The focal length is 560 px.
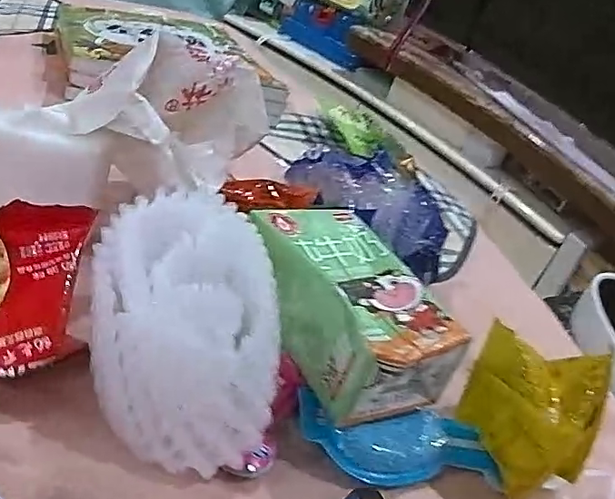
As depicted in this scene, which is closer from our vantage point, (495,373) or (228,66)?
(495,373)

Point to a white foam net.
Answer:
(185, 336)

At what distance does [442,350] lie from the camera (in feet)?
0.58

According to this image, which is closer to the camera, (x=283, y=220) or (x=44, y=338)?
(x=44, y=338)

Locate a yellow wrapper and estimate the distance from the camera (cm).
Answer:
(536,408), 19.2 cm

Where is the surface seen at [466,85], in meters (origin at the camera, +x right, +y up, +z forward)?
(0.393, 0.396, 1.275)

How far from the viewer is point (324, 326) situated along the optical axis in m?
0.19

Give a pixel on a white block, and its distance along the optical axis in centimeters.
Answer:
(14, 153), 19.0 centimeters

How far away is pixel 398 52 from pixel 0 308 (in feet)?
4.26

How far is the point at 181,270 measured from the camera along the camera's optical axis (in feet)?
0.49

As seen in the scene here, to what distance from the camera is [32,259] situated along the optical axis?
157mm

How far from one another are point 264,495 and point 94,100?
15.5cm

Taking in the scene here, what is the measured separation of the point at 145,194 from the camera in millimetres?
217

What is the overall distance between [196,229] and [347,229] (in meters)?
0.08

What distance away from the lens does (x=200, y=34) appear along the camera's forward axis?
18.78 inches

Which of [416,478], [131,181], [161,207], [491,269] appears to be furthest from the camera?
[491,269]

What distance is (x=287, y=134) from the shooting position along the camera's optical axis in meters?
0.41

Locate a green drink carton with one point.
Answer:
(362, 317)

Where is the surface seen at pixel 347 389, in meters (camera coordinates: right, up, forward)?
(0.013, -0.043, 0.170)

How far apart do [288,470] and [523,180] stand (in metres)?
1.25

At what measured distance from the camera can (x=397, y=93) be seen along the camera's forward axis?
1.34 metres
